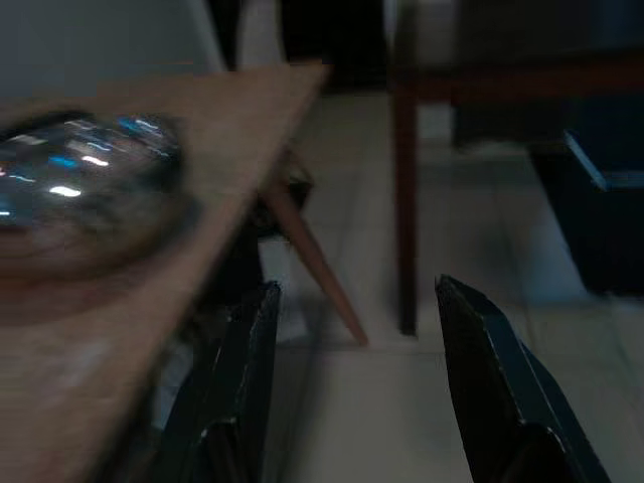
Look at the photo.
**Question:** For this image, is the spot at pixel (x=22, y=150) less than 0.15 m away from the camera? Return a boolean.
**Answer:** false

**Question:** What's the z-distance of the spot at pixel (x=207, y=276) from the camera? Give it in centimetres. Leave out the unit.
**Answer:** 30

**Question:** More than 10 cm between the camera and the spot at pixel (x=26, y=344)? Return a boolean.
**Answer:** true

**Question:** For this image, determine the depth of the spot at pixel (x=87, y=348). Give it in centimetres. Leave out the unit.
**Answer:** 25

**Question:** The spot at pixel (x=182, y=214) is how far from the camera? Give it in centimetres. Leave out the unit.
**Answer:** 35

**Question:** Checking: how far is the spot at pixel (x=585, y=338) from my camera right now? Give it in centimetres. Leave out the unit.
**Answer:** 92

